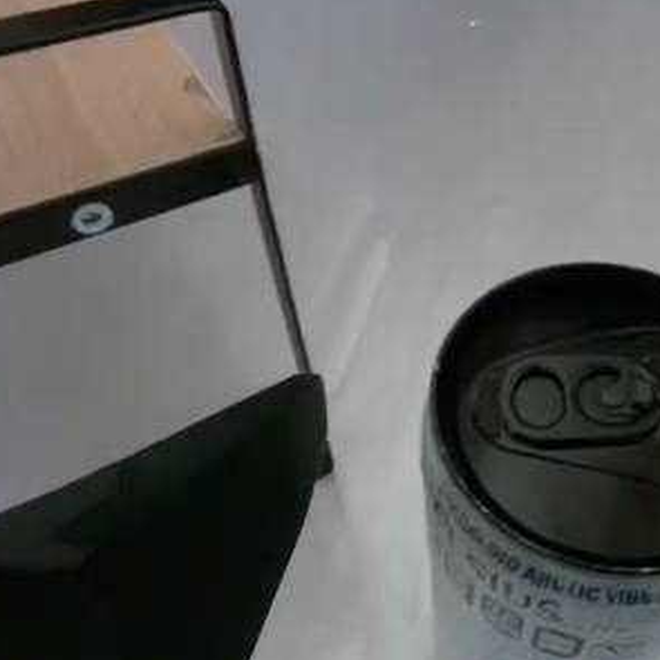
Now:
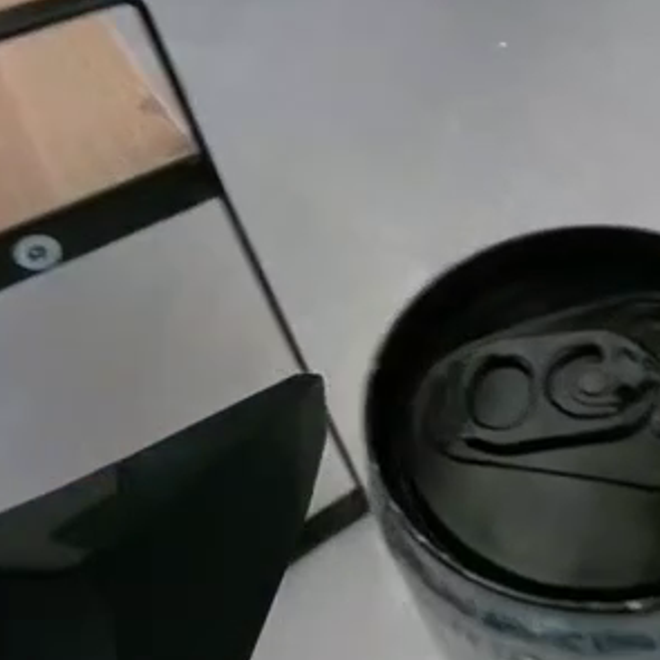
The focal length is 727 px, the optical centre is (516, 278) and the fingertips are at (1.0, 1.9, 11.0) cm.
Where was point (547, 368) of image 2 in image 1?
[576, 383]
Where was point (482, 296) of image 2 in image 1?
[516, 313]
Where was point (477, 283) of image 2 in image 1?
[513, 302]
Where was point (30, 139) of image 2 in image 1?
[79, 105]
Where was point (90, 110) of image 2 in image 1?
[134, 82]
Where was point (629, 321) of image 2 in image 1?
[640, 349]
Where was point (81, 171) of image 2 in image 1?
[133, 143]
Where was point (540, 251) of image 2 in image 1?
[566, 281]
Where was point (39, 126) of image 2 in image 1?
[85, 92]
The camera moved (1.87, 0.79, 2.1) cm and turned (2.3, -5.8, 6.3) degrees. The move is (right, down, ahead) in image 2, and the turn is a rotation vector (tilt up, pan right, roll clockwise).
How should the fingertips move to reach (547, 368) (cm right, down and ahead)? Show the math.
Same point in image 1: (576, 383)
Lens distortion: small
With the camera's turn undone = (576, 383) rotated by (-2.3, 5.8, -6.3) degrees = (665, 403)
Disparity in x = 665 - 547 = 118 px
Pixels from centre = 665 - 516 = 149 px
Depth = (focal length · move right - pixels from centre · move ahead) / disparity = (727 · 1.87 - 149 · 2.1) / 118 = (1359.49 - 312.9) / 118 = 1046.59 / 118 = 8.9 cm
Right of the camera = (x - centre x) · depth / focal length = (547 - 516) · 8.9 / 727 = 0.4 cm
Down from the camera = (y - centre y) · depth / focal length = (368 - 278) · 8.9 / 727 = 1.1 cm
Offset = (right, down, depth) - fingertips = (0.4, 1.1, 8.9) - (1.0, 1.9, 11.0) = (-0.6, -0.8, -2.1) cm
Between the fingers? maybe
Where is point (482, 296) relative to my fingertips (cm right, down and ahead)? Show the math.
Same point in image 1: (516, 313)
Lens distortion: small
With the camera's turn undone = (516, 313) rotated by (-2.3, 5.8, -6.3) degrees = (595, 338)
Disparity in x = 595 - 482 = 113 px
Pixels from centre = 595 - 516 = 79 px
Depth = (focal length · move right - pixels from centre · move ahead) / disparity = (727 · 1.87 - 79 · 2.1) / 113 = (1359.49 - 165.9) / 113 = 1193.59 / 113 = 10.6 cm
Right of the camera = (x - centre x) · depth / focal length = (482 - 516) · 10.6 / 727 = -0.5 cm
Down from the camera = (y - centre y) · depth / focal length = (296 - 278) · 10.6 / 727 = 0.3 cm
Offset = (right, down, depth) - fingertips = (-0.5, 0.3, 10.6) - (1.0, 1.9, 11.0) = (-1.5, -1.6, -0.4) cm
Between the fingers? maybe
